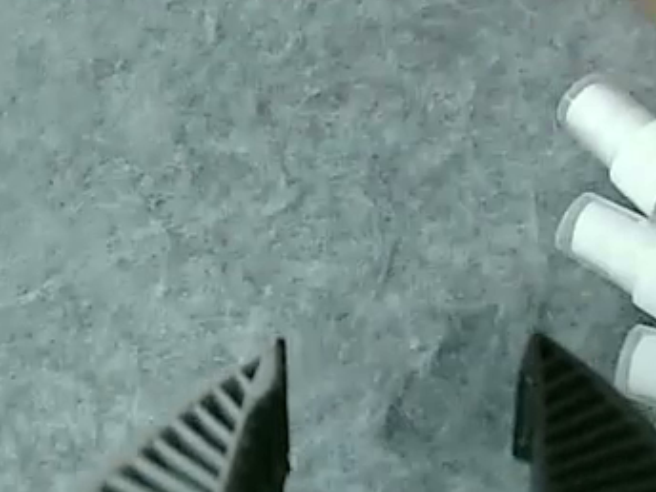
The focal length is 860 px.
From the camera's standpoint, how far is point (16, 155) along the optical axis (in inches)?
12.14

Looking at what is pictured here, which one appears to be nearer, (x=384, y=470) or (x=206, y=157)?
(x=384, y=470)

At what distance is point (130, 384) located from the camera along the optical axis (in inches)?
9.68

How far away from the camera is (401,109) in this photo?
0.859 ft

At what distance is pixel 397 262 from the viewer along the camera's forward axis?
0.236 m

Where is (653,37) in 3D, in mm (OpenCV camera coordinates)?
(95, -61, 244)

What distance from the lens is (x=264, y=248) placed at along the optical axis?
0.253 meters

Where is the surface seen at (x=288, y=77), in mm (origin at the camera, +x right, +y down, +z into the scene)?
(-13, -56, 284)

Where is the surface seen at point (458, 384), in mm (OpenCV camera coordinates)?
(33, 34, 214)

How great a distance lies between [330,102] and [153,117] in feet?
0.211

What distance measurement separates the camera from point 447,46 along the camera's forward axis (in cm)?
26.8

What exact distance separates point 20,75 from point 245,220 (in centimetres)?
12.7

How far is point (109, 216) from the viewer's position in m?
0.280

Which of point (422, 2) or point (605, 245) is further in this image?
point (422, 2)

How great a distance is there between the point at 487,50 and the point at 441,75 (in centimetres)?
1.6

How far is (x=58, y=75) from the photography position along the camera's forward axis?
32.2cm

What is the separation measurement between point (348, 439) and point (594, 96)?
0.110m

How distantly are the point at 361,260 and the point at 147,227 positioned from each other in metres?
0.074

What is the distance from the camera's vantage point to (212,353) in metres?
0.241

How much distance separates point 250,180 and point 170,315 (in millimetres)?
48
